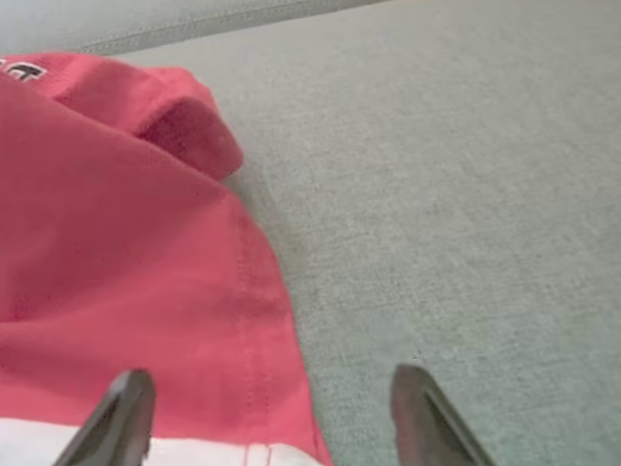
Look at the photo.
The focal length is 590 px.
which is deeper the surface at <590, 62> or the surface at <163, 5>
Tell me briefly.
Farther: the surface at <163, 5>
What's the distance to the surface at <109, 194> from the camera position? Tell me briefly.
Maybe 17.1 cm.
Check whether the surface at <348, 447> lies at a greater depth than the surface at <463, 92>. Answer yes or no.
No
Please determine how far apart the surface at <163, 5> and the surface at <590, 62> are. Tell me briefly.
44.8 cm or so.
For my depth test, please say which of the surface at <485, 155> and the surface at <379, 110> is the farther object. Tell me briefly.
It's the surface at <379, 110>.
Measure the surface at <485, 155> to the surface at <109, 194>, straight line. Tell me briefly.
My estimate is 14.4 cm.
